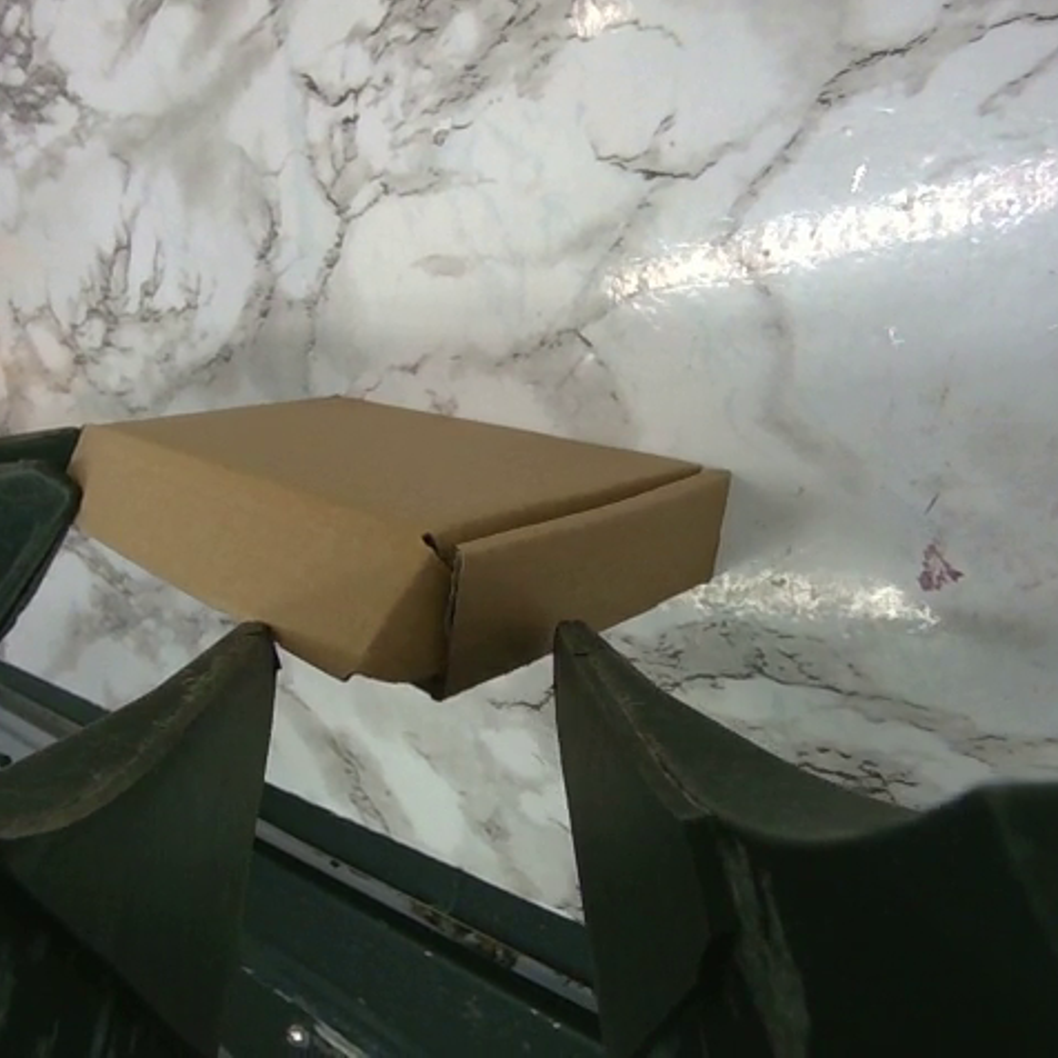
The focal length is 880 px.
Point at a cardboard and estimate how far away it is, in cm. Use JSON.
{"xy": [410, 547], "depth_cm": 13.3}
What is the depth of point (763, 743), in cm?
19.0
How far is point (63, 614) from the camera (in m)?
0.49
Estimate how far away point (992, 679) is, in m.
0.15
